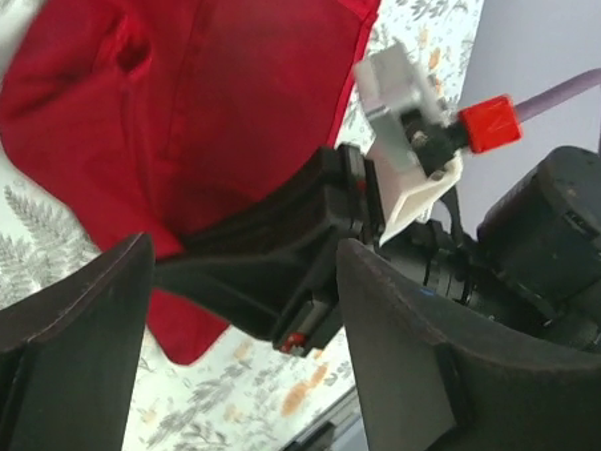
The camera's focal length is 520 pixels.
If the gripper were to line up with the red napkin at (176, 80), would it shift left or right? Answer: Should be left.
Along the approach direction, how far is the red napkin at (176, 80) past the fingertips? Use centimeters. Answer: Estimated 13.5 centimeters.
